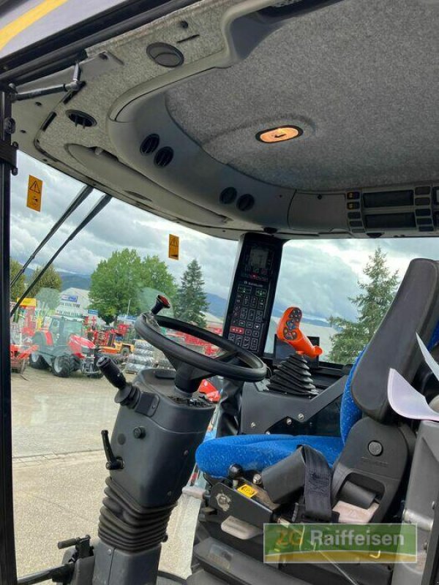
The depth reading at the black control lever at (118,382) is 1.94m.
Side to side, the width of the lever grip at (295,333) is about 0.07m.
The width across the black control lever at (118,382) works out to 0.03m.
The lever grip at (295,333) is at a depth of 2.60m.
